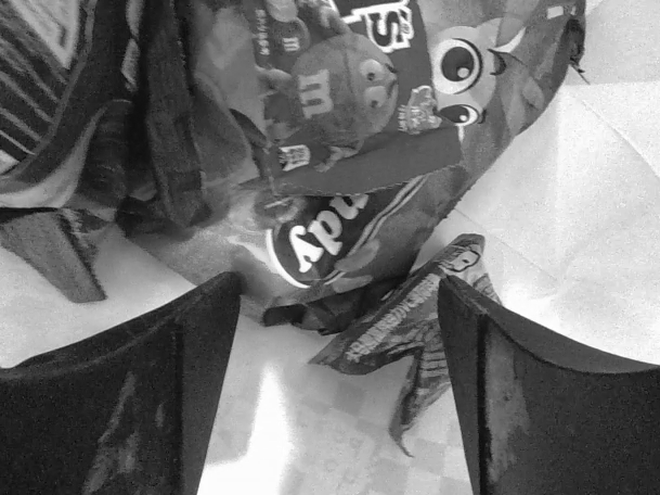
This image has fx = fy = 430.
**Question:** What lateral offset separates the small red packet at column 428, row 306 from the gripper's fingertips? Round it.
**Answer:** Right by 3 centimetres.

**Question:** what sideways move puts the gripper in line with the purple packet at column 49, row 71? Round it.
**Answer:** Left by 6 centimetres.

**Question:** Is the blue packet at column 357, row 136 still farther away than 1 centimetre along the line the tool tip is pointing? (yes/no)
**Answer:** Yes.

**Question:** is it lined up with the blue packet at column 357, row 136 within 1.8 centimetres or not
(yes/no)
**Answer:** No.

